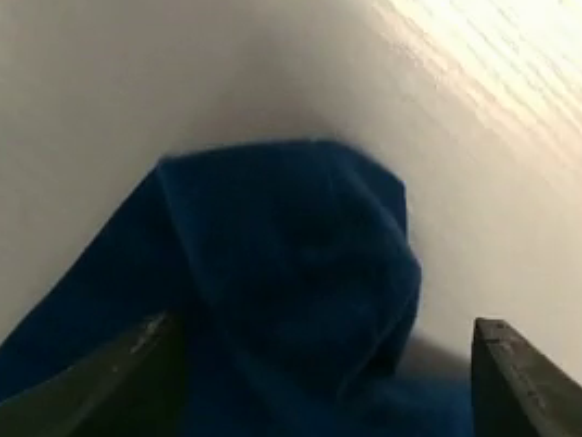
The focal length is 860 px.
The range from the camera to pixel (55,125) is 16.6 cm.
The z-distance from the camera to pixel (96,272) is 17.7 cm.
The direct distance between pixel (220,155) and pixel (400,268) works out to 4.3 cm.
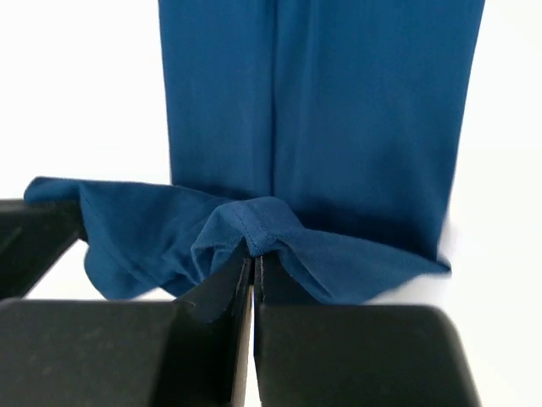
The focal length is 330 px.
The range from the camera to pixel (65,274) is 42.1 cm.
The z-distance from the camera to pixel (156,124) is 28.9 cm.
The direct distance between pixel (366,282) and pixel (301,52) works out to 14.8 cm.
